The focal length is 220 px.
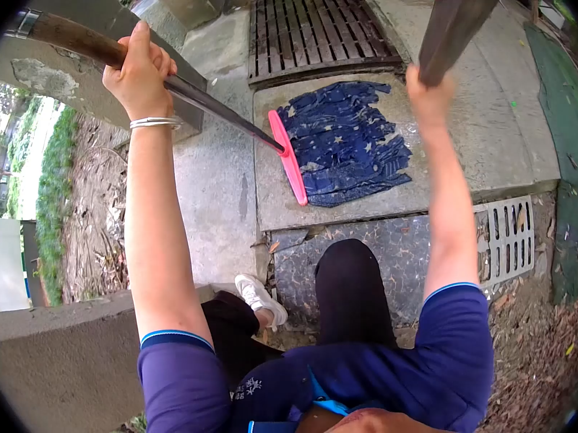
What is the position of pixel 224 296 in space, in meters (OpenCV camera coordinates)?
(-0.191, 0.233, 0.607)

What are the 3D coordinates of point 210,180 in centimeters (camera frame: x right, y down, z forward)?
(-33.4, -15.3, 90.3)

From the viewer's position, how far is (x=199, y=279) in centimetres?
89.5

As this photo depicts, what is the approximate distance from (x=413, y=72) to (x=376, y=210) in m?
0.523

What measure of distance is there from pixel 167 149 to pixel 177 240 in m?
0.105

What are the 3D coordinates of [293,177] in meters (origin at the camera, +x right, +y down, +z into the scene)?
(0.016, -0.131, 0.750)

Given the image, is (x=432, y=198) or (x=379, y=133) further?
(x=379, y=133)

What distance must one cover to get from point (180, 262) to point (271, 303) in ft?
2.015

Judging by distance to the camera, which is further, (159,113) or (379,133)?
(379,133)

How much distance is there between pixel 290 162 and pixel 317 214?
0.202 meters

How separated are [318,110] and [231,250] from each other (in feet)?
2.094

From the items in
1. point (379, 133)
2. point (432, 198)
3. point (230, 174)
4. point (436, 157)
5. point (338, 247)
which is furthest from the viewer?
point (230, 174)

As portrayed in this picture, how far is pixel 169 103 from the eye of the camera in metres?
0.196

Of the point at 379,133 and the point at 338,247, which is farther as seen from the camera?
the point at 379,133

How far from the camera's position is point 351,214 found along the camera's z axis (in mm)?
734

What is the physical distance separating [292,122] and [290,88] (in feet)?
0.662

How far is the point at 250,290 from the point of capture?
2.573 feet

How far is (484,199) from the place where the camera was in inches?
24.80

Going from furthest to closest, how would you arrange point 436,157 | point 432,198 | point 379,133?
point 379,133, point 432,198, point 436,157

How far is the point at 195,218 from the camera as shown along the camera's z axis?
0.911m

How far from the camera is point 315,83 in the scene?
793mm

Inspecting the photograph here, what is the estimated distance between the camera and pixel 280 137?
2.425 feet

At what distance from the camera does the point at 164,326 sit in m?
0.193
